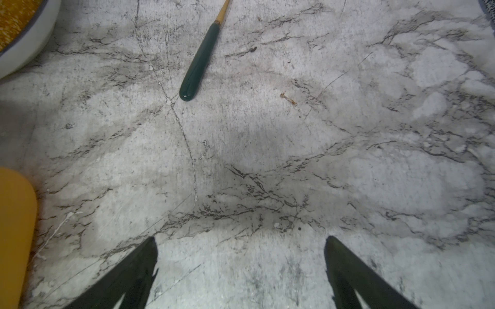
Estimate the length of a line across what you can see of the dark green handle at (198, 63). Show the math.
True span ≈ 8.8 cm
Edges: (184, 100), (215, 22)
Span in pixels = √((215 − 184)² + (100 − 22)²) = 84 px
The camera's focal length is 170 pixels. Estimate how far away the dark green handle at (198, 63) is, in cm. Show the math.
Depth = focal length × true span ÷ span in pixels = 170 × 8.8 ÷ 84 = 17.8 cm
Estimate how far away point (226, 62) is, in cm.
18.4
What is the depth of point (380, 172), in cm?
16.0
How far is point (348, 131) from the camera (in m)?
0.17
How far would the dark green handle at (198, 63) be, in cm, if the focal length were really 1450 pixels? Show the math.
Depth = focal length × true span ÷ span in pixels = 1450 × 8.8 ÷ 84 = 151.9 cm
